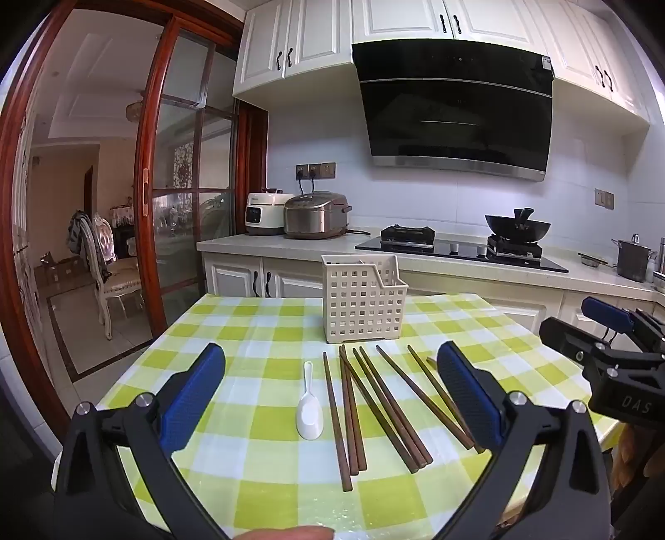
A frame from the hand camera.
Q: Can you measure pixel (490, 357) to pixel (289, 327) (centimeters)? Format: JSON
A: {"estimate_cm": 39.5}
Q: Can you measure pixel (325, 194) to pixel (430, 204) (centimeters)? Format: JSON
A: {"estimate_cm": 54.2}
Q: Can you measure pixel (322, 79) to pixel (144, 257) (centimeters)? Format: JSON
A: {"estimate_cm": 120.7}
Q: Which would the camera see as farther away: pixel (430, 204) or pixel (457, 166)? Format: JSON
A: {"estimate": "pixel (430, 204)"}
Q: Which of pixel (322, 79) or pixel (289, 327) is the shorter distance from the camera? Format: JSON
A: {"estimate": "pixel (289, 327)"}
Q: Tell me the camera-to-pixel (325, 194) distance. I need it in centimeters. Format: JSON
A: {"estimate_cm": 113.9}
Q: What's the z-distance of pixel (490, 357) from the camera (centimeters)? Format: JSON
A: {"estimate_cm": 38.1}
